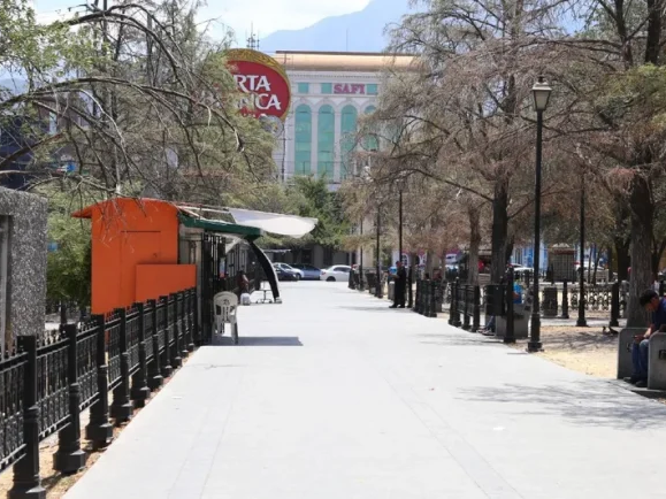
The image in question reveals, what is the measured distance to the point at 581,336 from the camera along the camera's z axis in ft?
88.4

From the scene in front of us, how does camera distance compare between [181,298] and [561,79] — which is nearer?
[181,298]

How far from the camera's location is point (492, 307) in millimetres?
26466

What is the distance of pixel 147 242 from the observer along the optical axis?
73.1ft

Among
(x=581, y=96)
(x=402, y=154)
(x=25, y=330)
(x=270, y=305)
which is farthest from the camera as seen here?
(x=270, y=305)

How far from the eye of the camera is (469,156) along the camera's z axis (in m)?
28.0

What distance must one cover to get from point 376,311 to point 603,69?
16674 mm

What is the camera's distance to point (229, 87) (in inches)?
1249

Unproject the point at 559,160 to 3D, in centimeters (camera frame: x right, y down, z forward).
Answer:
(510, -201, 2559)

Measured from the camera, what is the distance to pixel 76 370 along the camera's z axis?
9168mm

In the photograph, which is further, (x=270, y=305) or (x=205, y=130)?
(x=270, y=305)

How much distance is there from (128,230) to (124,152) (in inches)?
338

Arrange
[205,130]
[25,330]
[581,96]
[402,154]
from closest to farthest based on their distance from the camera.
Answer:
[25,330]
[581,96]
[205,130]
[402,154]

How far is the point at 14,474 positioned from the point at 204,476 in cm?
176

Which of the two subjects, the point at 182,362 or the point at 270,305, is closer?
the point at 182,362

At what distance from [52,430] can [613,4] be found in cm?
2244

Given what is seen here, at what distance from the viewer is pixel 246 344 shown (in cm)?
2267

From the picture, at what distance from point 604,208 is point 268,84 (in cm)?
3469

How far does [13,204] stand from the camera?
48.8ft

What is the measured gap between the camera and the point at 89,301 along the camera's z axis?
1144 inches

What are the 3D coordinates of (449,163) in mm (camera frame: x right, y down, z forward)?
(3302, -2436, 32368)

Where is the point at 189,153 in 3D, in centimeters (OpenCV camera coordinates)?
(-321, -214, 2555)

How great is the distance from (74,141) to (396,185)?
20.3 m
